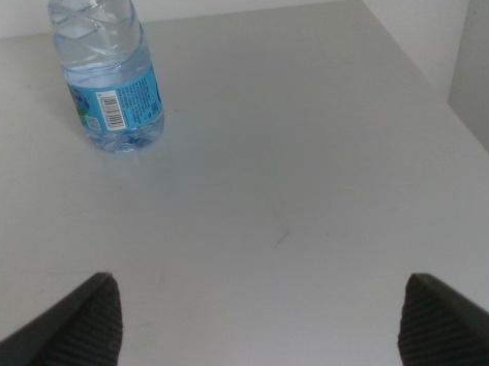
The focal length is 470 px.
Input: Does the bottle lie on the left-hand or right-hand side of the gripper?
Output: left
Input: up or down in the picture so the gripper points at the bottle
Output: up
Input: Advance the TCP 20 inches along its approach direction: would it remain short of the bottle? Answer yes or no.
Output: no
